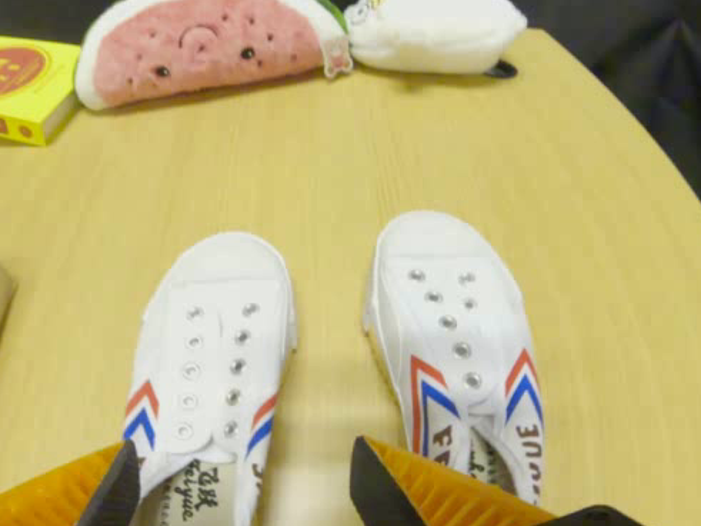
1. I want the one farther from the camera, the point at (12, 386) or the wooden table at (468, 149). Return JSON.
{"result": "wooden table at (468, 149)"}
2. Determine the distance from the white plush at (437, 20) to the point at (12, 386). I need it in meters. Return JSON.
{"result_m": 0.514}
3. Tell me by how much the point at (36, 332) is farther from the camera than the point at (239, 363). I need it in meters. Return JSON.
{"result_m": 0.060}
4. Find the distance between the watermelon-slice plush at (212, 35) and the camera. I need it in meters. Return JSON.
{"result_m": 0.391}
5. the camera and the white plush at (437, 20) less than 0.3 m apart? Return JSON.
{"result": false}
